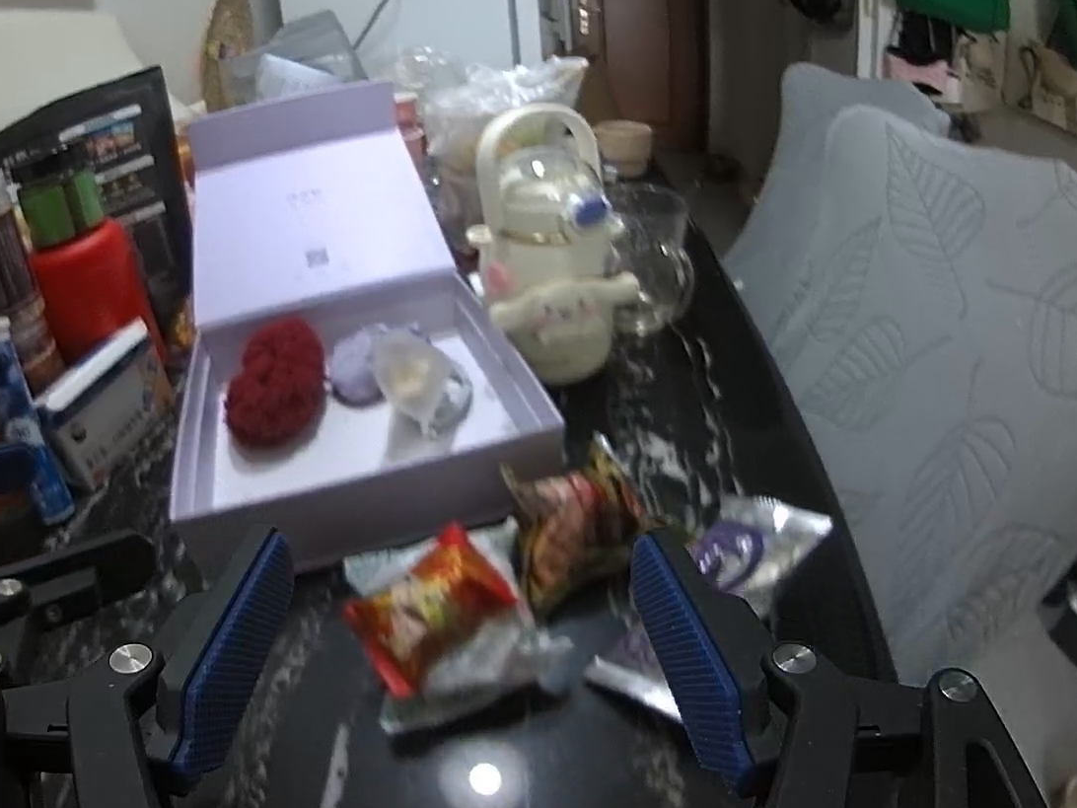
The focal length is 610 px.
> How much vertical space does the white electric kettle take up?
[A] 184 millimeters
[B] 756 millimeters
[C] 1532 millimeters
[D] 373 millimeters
[A] 184 millimeters
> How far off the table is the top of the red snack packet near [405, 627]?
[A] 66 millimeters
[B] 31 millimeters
[A] 66 millimeters
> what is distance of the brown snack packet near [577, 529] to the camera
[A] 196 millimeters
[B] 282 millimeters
[B] 282 millimeters
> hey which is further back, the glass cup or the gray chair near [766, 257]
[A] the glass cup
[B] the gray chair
[B] the gray chair
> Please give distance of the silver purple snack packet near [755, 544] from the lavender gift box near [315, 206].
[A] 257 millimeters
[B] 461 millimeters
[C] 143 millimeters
[B] 461 millimeters
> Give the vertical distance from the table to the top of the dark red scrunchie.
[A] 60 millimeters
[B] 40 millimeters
[A] 60 millimeters
